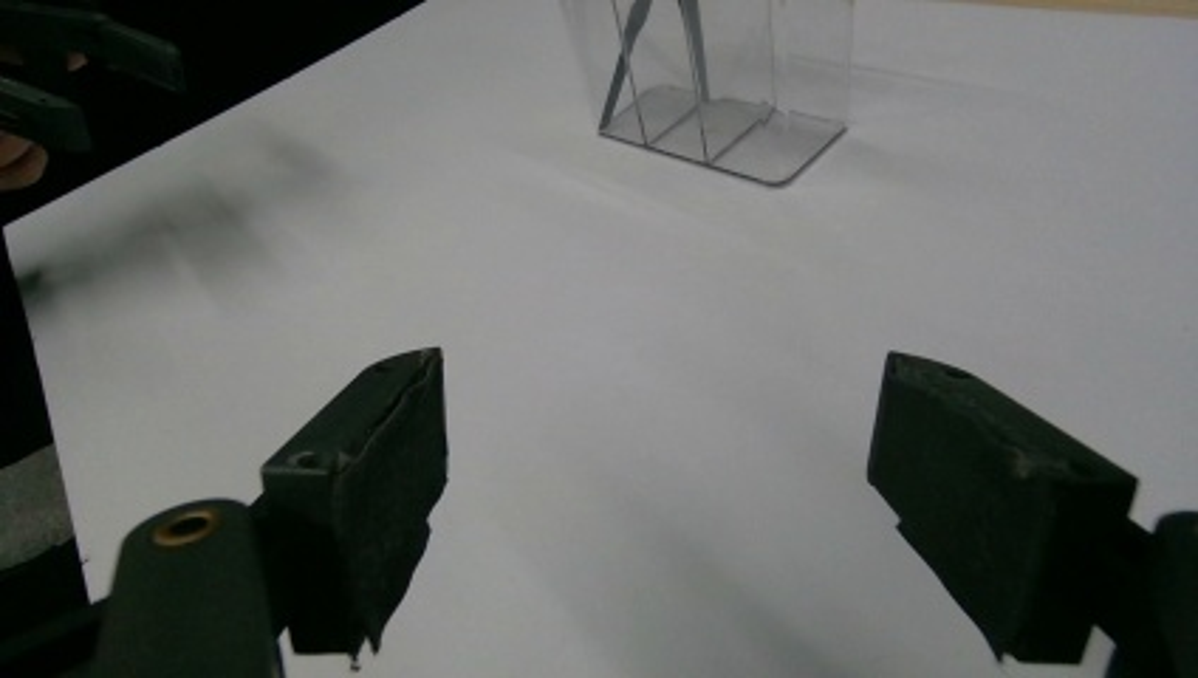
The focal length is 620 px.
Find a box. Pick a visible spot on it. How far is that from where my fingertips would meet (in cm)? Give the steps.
Where the fingertips would meet: pixel (646, 386), depth: about 11.2 cm
Box: pixel (724, 77), depth: about 25.4 cm
Forward = object depth - fingertip depth = 25.4 - 11.2 = 14.2 cm
Right of the fingertips: about 4.4 cm
Down from the fingertips: about -11.8 cm
Straight-line distance = sqrt(forward^2 + right^2 + down^2) = sqrt(14.2^2 + 4.4^2 + (-11.8)^2) = 19.0 cm
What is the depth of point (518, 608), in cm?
17.9
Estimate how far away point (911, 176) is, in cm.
25.8
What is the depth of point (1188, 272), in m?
0.195
